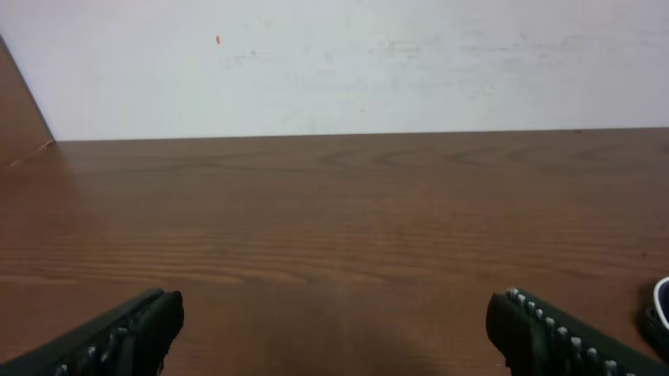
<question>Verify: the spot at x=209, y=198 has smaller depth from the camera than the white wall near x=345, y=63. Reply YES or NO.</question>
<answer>YES</answer>
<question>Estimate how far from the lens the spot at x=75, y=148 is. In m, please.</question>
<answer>0.598 metres</answer>
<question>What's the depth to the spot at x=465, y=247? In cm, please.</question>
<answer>35.3 centimetres</answer>
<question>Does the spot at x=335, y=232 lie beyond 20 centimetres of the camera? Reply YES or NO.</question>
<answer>YES</answer>
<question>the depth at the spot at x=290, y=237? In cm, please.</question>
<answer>37.5 centimetres</answer>
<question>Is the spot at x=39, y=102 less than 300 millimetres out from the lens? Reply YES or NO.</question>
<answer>NO</answer>
